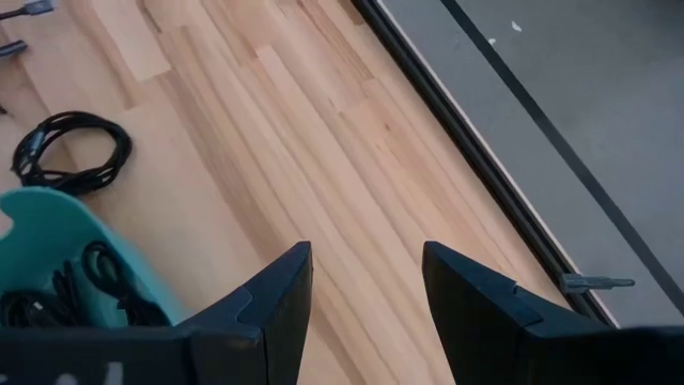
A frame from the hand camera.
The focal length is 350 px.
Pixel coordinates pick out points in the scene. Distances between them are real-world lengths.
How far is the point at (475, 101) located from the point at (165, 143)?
~142.9 cm.
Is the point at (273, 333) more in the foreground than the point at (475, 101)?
Yes.
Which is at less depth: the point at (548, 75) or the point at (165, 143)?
The point at (165, 143).
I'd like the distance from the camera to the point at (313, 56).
~44.2 cm.
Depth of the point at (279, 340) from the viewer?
~6.5 cm.
